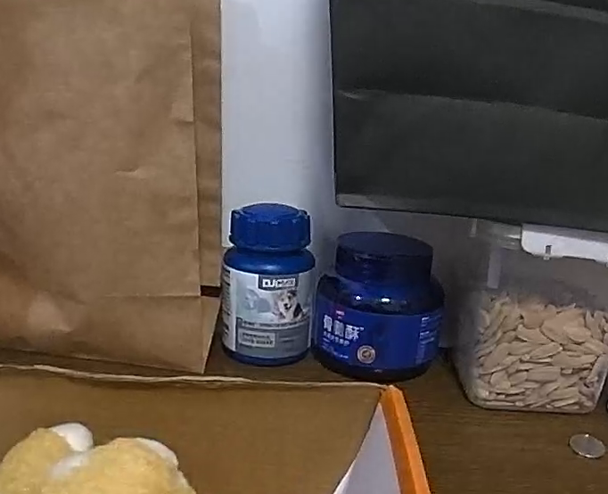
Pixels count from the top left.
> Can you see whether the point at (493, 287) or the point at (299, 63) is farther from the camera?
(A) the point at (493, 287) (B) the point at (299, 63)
B
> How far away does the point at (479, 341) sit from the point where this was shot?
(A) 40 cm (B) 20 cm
A
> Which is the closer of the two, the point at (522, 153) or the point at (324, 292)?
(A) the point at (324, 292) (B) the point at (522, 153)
B
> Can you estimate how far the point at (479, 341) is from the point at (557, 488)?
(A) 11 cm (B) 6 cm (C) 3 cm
A
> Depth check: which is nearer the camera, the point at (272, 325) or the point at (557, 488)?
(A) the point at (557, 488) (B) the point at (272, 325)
A
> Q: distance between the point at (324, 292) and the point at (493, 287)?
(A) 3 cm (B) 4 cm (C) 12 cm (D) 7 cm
C
